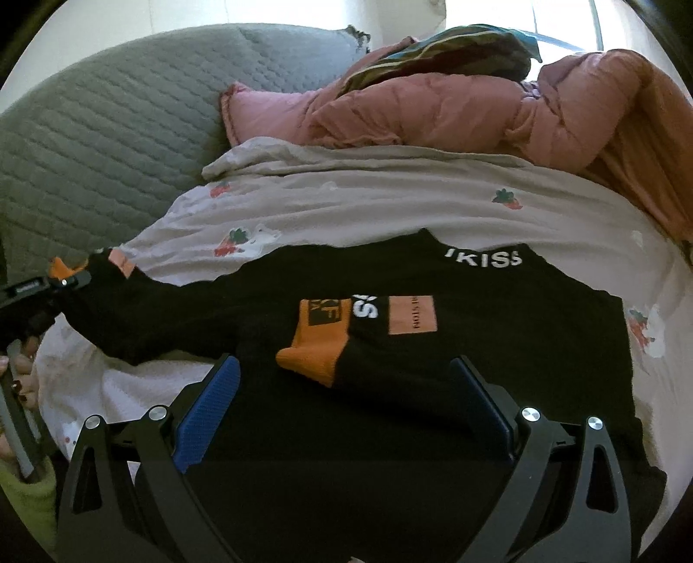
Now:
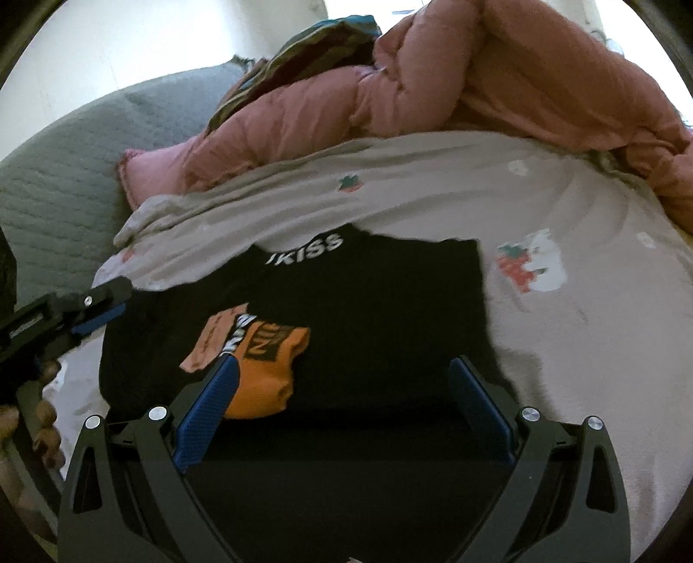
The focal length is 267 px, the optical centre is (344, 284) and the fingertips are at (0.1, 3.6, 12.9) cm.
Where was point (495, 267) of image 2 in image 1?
[628, 326]
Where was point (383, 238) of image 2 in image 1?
[555, 270]
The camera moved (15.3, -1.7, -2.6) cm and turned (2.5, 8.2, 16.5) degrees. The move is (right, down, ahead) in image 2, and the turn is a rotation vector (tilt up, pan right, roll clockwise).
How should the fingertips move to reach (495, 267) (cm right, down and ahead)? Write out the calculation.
Same point in image 1: (628, 326)
Lens distortion: too large to triangulate
Estimated depth ≈ 23.5 cm
Right of the camera ≈ 15.1 cm
Down from the camera ≈ -1.7 cm
Offset = (right, down, depth) - fingertips = (15.1, -1.7, 23.5) - (0.1, 3.6, 12.9) = (15.0, -5.3, 10.6) cm
Between the fingers? no
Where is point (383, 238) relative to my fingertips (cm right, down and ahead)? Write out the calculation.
Same point in image 1: (555, 270)
Lens distortion: too large to triangulate
Estimated depth ≈ 29.3 cm
Right of the camera ≈ 4.4 cm
Down from the camera ≈ -5.2 cm
Offset = (right, down, depth) - fingertips = (4.4, -5.2, 29.3) - (0.1, 3.6, 12.9) = (4.3, -8.8, 16.4) cm
Between the fingers? no
